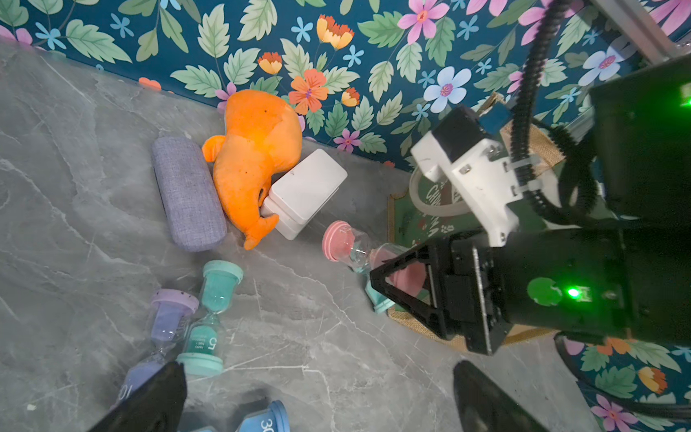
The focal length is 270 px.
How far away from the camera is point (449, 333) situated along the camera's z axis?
0.604 ft

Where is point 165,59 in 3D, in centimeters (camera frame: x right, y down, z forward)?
(-27.9, -22.7, 40.3)

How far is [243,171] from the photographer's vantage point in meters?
0.341

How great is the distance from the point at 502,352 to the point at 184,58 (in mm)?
701

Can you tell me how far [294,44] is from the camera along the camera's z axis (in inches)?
16.82

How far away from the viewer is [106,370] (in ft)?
0.729

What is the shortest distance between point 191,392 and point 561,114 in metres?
0.806

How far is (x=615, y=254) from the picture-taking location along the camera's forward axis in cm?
14.0

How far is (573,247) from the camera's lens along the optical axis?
152 mm

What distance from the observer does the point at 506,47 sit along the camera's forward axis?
49.5cm

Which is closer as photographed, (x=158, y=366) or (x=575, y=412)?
(x=158, y=366)

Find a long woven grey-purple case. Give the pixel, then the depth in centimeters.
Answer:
(189,193), 30.6 centimeters

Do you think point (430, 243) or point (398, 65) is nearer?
point (430, 243)

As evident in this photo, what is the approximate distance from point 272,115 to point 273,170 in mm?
70

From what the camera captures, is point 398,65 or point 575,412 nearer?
point 398,65

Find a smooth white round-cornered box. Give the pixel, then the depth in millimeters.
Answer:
[305, 189], 386 millimeters

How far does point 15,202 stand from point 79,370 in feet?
0.570

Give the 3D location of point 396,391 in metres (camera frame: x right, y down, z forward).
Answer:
(0.065, 0.213, 0.360)

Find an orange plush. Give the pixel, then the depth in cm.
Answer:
[254,160], 35.2 cm

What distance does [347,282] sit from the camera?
40.8cm
